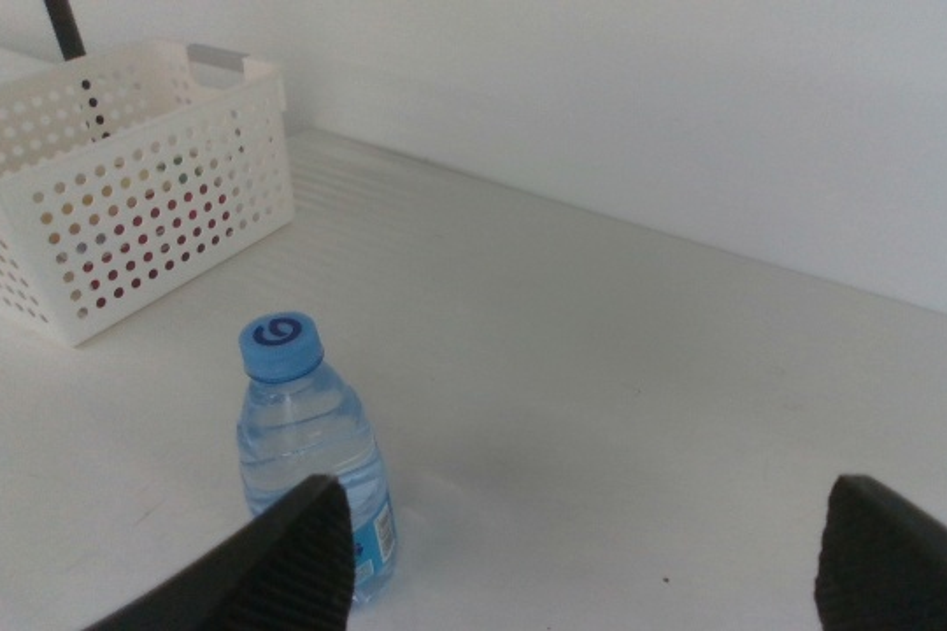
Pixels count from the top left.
The z-distance from the camera to the blue cap is 32.1 centimetres.
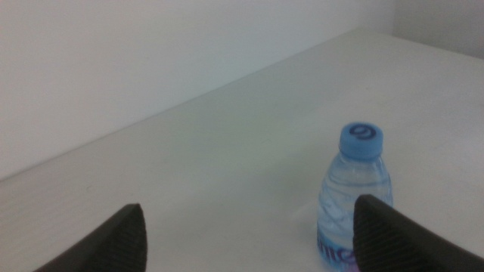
The z-distance from the camera to the blue cap is 25.9 centimetres.
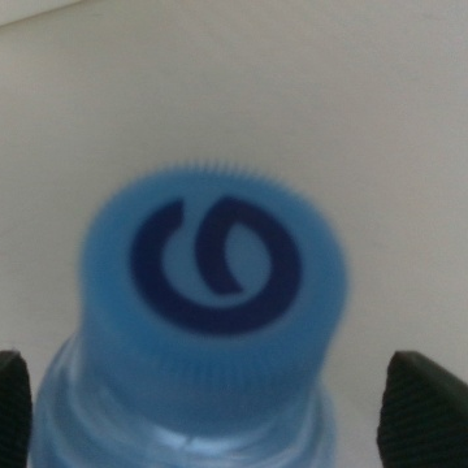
The z-distance from the camera to the blue cap is 27.3 centimetres.
